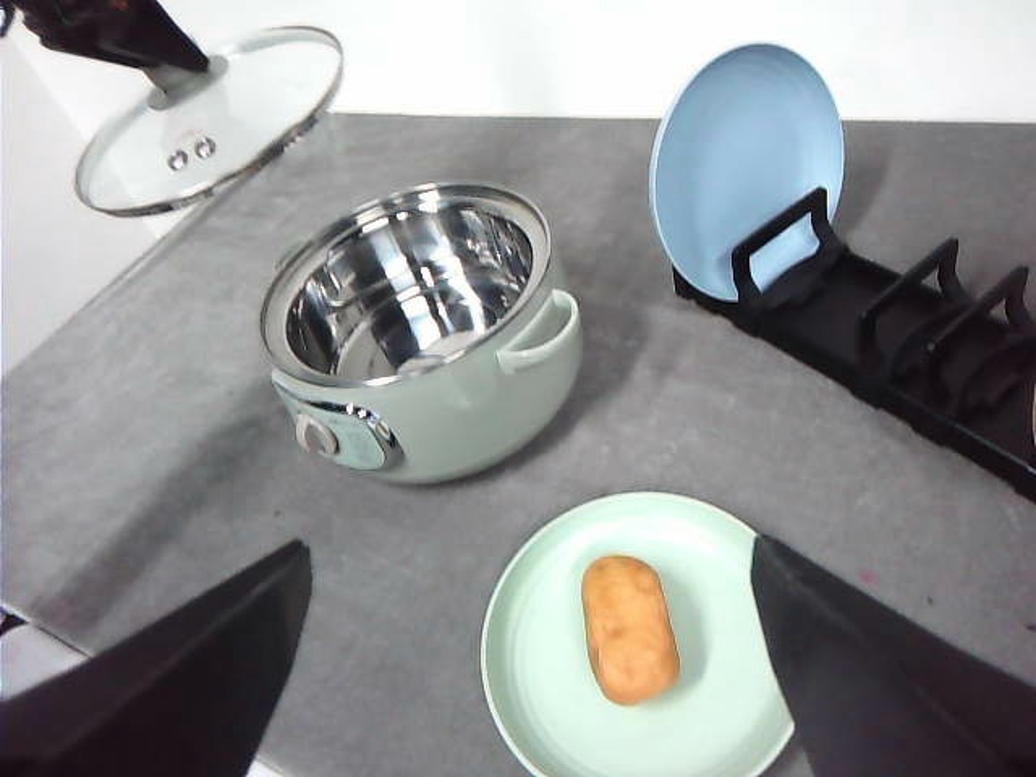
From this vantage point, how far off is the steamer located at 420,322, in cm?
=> 66.3cm
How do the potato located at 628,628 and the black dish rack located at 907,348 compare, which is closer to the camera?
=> the potato
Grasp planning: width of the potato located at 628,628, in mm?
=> 49mm
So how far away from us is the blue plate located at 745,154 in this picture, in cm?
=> 61.6cm
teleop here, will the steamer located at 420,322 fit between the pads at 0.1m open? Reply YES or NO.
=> NO
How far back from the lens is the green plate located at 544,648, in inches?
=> 18.8in
